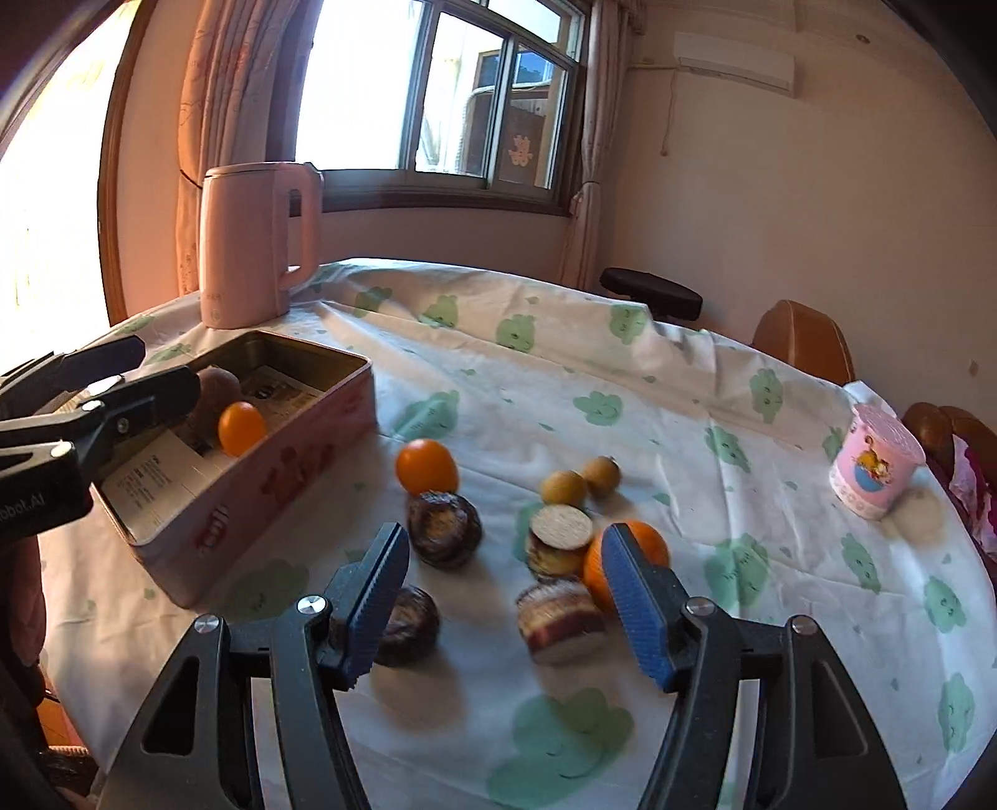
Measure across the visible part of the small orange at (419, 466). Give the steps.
Physical size: about 3.4 cm
Edges: (396, 469), (455, 464)
Size in pixels = sqrt((455 - 396)^2 + (469 - 464)^2) = 59 px
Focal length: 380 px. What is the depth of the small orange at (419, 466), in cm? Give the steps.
Depth = focal length * physical size / size in pixels = 380 * 3.4 / 59 = 21.9 cm
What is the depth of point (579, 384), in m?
0.36
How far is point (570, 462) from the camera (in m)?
0.26
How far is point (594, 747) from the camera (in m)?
0.11
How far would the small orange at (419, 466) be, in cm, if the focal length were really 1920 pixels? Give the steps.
Depth = focal length * physical size / size in pixels = 1920 * 3.4 / 59 = 110.6 cm
